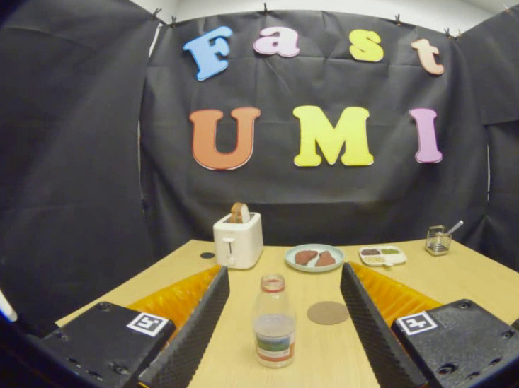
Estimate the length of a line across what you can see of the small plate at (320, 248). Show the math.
Actual size ≈ 19.4 cm
Edge pixels: (284, 258), (343, 258)
Size in the image = 343 − 284 = 59 px
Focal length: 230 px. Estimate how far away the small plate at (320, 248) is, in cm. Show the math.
Distance = focal length × actual size ÷ size in the image = 230 × 19.4 ÷ 59 = 75.6 cm
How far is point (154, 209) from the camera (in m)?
0.963
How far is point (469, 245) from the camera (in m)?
0.922
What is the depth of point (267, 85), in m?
0.966
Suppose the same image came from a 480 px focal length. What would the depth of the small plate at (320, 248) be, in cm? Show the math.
Distance = focal length × actual size ÷ size in the image = 480 × 19.4 ÷ 59 = 157.8 cm
